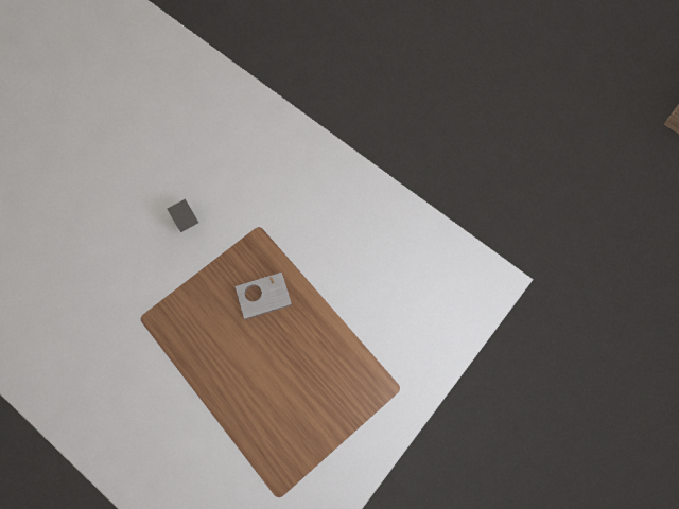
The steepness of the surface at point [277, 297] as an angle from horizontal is 0°.
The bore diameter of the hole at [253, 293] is 1.3 inches.
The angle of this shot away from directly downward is 19°.
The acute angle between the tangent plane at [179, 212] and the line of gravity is 90°.
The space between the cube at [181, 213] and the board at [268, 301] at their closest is 6.2 inches.
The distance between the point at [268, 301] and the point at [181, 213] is 9.5 inches.
